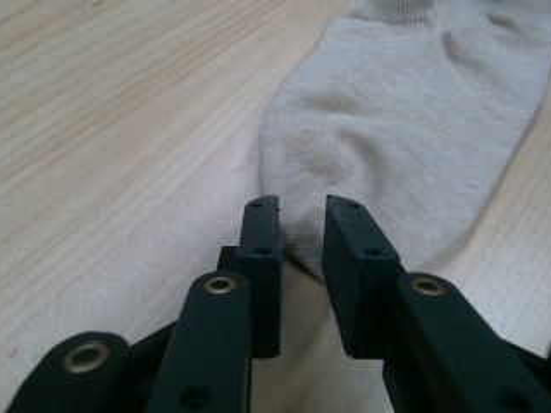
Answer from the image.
**Question:** Give the 3D distance separating the point at (x=329, y=83) and the point at (x=6, y=386). In cm, please. Roughly is fine. Reply in plain English.
**Answer:** Roughly 13 cm.

**Question:** Tell me which of the point at (x=338, y=248) and the point at (x=181, y=188) sits nearer to the lens. Reply in plain English.
**Answer:** It's the point at (x=338, y=248).

**Question:** Estimate how far from the lens the point at (x=6, y=386) is. In cm, please. Roughly is fine. Reply in plain English.
**Answer:** Its depth is about 9 cm.

